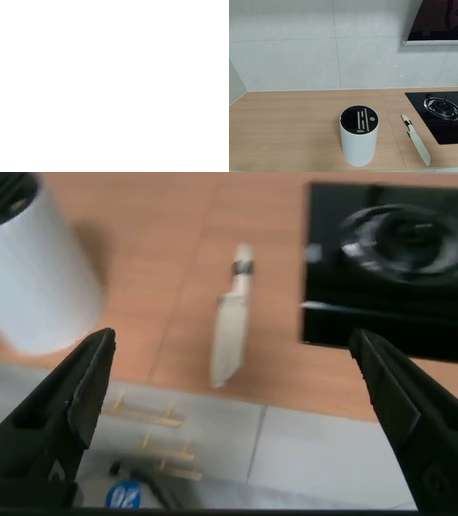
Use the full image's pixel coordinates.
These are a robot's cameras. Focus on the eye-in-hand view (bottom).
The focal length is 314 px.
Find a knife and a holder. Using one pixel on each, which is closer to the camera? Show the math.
Knife: at (230, 319), depth ≈ 45.2 cm
Holder: at (8, 262), depth ≈ 33.5 cm
Compare the depths: 33.5 < 45.2
Answer: holder
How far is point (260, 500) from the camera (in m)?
1.05
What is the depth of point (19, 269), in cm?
34.8
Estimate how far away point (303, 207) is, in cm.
58.7
